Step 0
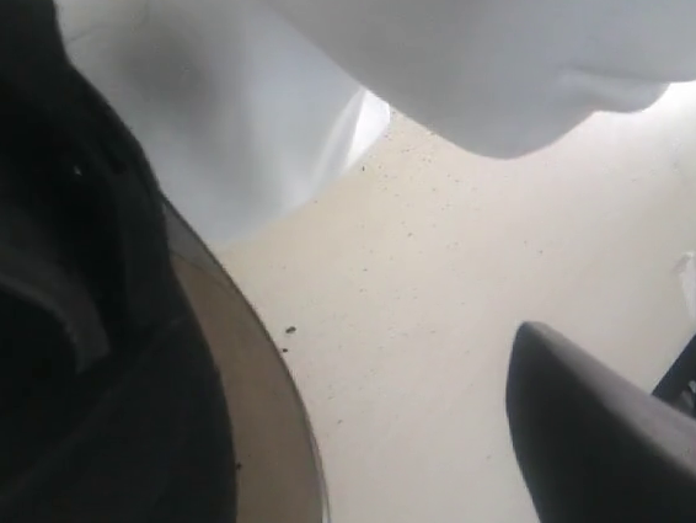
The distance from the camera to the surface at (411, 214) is 350 mm.
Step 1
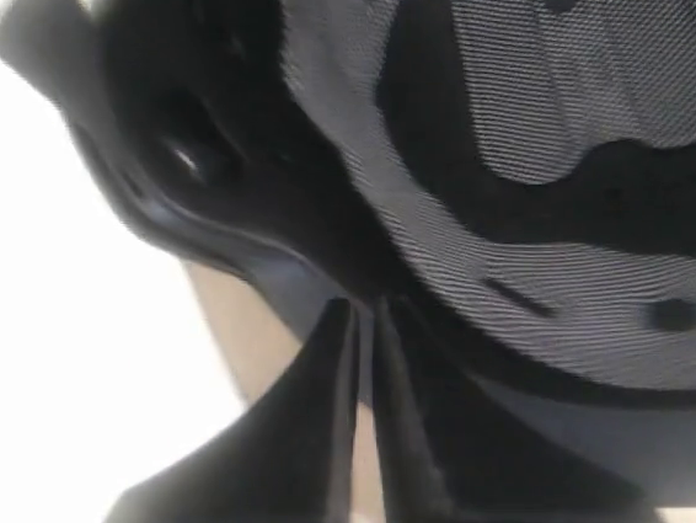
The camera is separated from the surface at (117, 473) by 285 mm.
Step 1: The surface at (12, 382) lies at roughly 293 mm from the camera.
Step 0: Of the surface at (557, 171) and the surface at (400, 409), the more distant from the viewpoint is the surface at (557, 171).
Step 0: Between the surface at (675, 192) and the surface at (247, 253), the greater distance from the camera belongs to the surface at (675, 192).
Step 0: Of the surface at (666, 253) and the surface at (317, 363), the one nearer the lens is the surface at (317, 363).
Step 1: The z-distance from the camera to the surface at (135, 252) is 276 mm.
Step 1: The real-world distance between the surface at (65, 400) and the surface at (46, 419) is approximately 14 mm.
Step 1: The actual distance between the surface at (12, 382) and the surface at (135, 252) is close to 87 mm.
